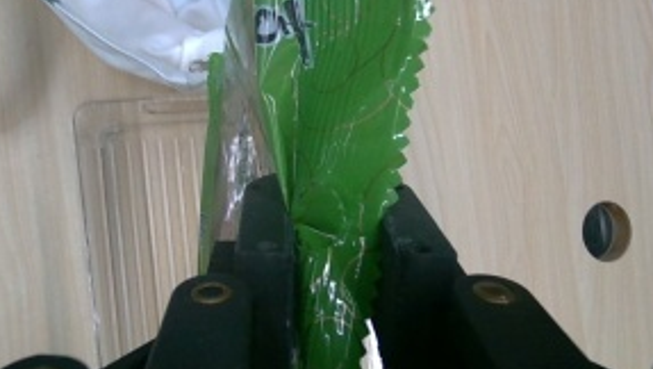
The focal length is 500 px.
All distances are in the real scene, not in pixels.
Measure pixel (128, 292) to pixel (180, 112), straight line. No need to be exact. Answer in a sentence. That's roughly 12 centimeters.
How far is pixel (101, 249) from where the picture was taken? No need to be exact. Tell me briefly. 30 centimeters, roughly.
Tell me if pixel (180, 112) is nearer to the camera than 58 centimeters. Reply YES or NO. YES
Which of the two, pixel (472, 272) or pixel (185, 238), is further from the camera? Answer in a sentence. The more distant is pixel (472, 272).
